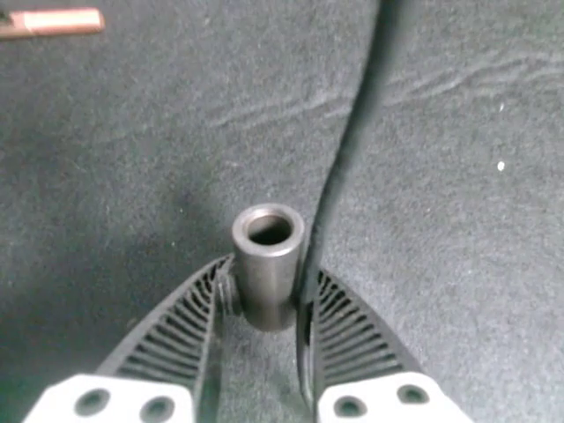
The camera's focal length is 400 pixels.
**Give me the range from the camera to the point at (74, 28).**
0.191 m

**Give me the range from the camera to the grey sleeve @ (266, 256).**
0.097 m

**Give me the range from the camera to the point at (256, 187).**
0.178 m

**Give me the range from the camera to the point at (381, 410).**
0.073 m

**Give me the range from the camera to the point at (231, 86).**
0.189 m

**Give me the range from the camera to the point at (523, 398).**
0.161 m

